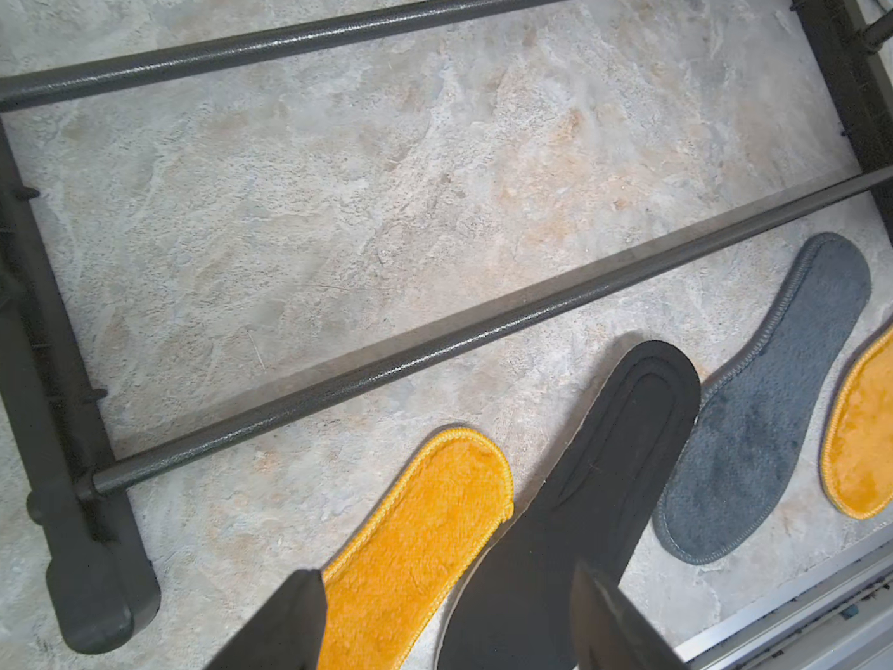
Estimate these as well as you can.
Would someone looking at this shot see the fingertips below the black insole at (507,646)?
no
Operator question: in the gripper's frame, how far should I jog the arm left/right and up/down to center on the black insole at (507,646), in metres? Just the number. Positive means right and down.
0.031, 0.155
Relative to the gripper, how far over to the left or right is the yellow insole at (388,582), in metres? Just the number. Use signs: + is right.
-0.032
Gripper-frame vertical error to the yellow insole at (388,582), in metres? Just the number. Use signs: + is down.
0.118
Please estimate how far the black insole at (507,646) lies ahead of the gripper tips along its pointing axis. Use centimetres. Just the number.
7.5
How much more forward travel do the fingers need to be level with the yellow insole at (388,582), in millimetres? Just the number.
84
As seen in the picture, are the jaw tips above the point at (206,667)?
yes
